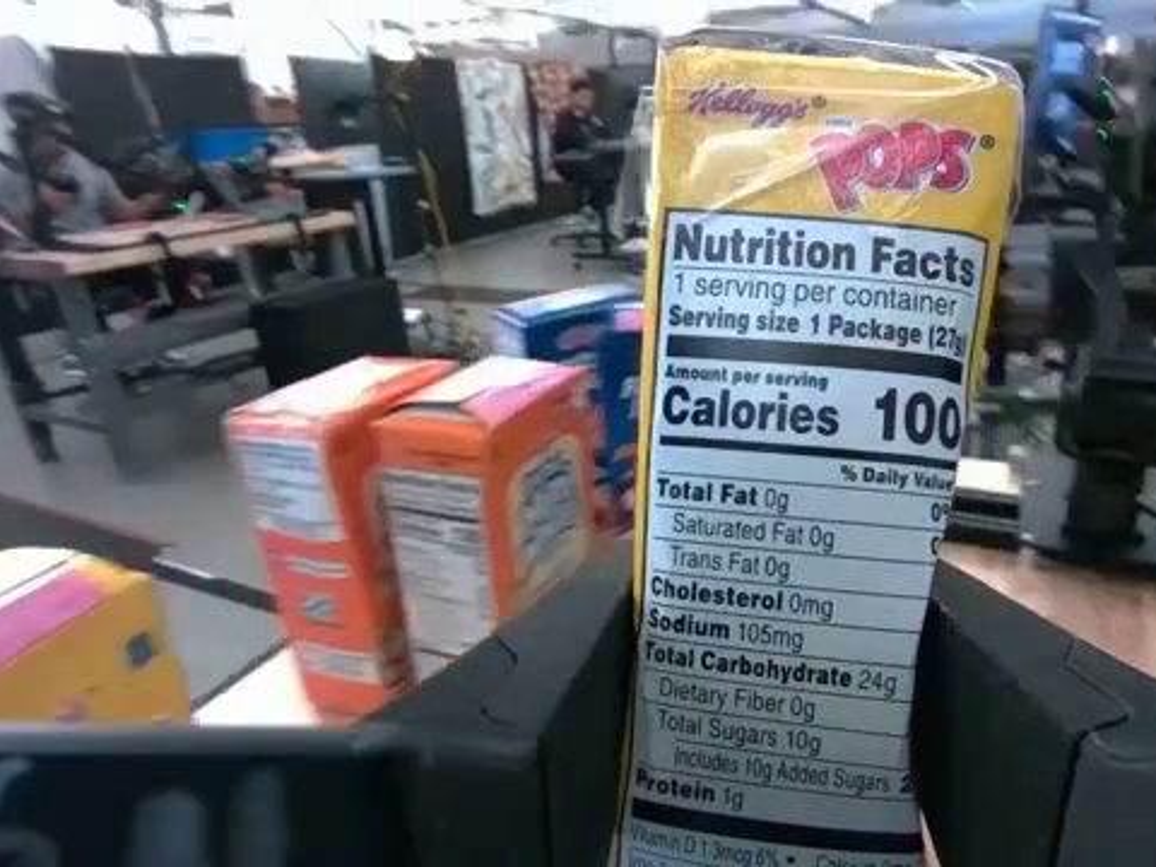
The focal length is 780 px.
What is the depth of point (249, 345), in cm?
362.4
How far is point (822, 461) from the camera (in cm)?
8.6
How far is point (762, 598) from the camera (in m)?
0.087
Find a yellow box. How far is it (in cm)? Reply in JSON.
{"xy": [46, 646], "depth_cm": 14.7}
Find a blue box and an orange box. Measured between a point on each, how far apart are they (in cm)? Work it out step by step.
Blue box: at (555, 326), depth ~ 36.8 cm
Orange box: at (485, 437), depth ~ 23.7 cm
Gap across the image ~ 5.3 cm
Depth gap = 36.8 - 23.7 = 13.1 cm
Straight-line distance = sqrt(gap across the image**2 + depth gap**2) = sqrt(5.3**2 + 13.1**2) = 14.1 cm
